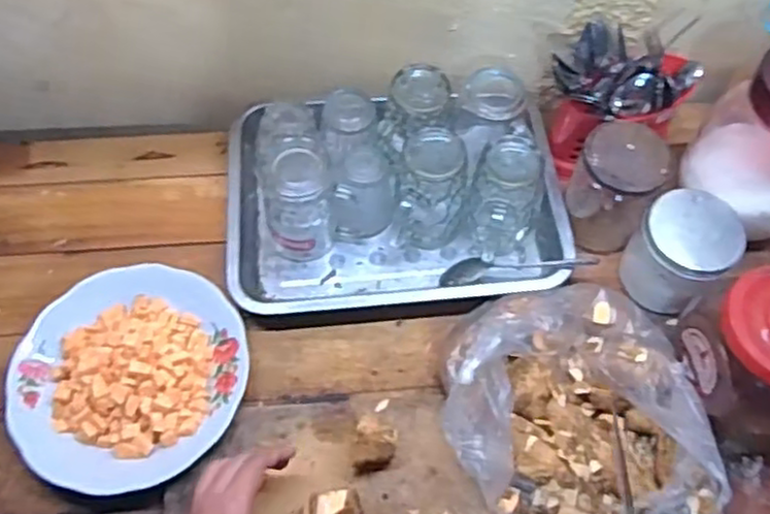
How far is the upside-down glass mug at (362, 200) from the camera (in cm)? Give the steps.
Endpoints: (368, 146), (357, 243)
Actual span ~ 10.1 cm
Span in the image = sqrt((368 - 357)**2 + (243 - 146)**2) = 98 px
Focal length ~ 710 px
Depth = focal length * actual span / span in the image = 710 * 10.1 / 98 = 73.2 cm
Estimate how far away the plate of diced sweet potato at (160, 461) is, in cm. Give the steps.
Endpoints: (4, 376), (249, 376)
Actual span ~ 22.8 cm
Span in the image = 249 - 4 = 245 px
Depth = focal length * actual span / span in the image = 710 * 22.8 / 245 = 66.1 cm
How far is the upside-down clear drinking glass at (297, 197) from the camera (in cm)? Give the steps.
Endpoints: (296, 145), (297, 262)
Actual span ~ 11.8 cm
Span in the image = sqrt((297 - 296)**2 + (262 - 145)**2) = 117 px
Depth = focal length * actual span / span in the image = 710 * 11.8 / 117 = 71.6 cm
